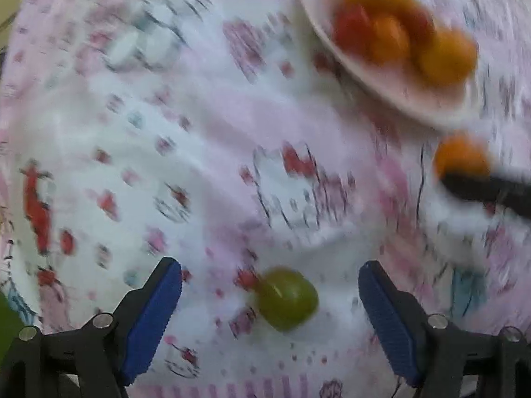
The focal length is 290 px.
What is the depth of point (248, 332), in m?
0.136
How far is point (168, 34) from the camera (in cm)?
15.2
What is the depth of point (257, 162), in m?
0.164
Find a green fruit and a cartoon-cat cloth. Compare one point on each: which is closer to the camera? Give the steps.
Green fruit: at (286, 300), depth ≈ 12.8 cm
Cartoon-cat cloth: at (184, 133), depth ≈ 15.0 cm
Comparison: 12.8 < 15.0
Closer to the camera: green fruit
